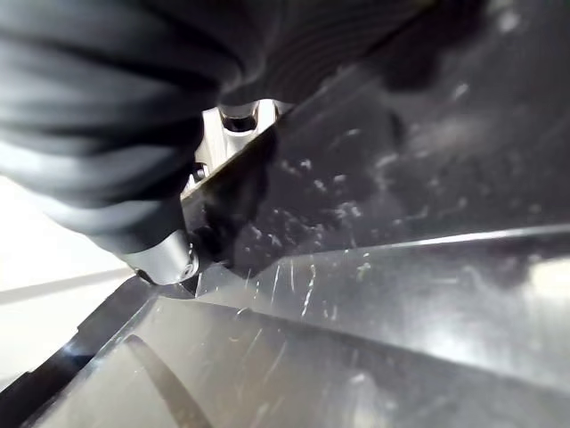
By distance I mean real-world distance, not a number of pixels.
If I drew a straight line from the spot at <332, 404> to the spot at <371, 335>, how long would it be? 2.7 cm
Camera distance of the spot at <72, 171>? 7.2 cm
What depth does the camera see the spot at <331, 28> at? 7.4 cm
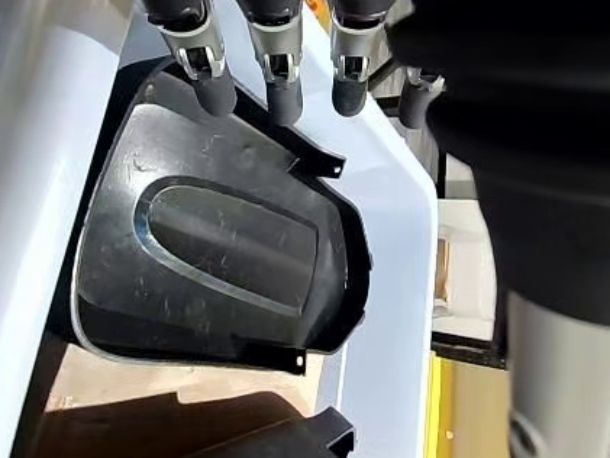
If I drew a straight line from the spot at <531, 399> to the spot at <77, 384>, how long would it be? 23.9 cm
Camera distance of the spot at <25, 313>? 12.7 cm
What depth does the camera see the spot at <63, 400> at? 23.8 cm
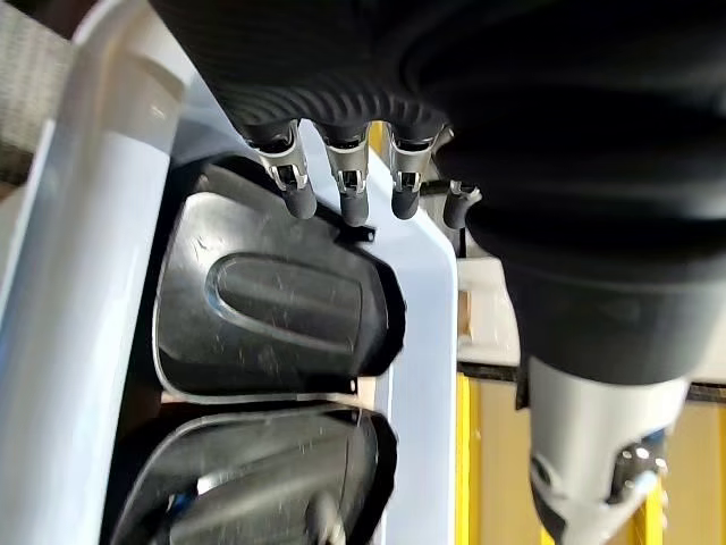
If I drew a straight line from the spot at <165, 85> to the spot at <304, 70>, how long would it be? 11.2 cm
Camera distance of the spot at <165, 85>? 14.6 cm
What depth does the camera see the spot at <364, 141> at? 14.0 cm
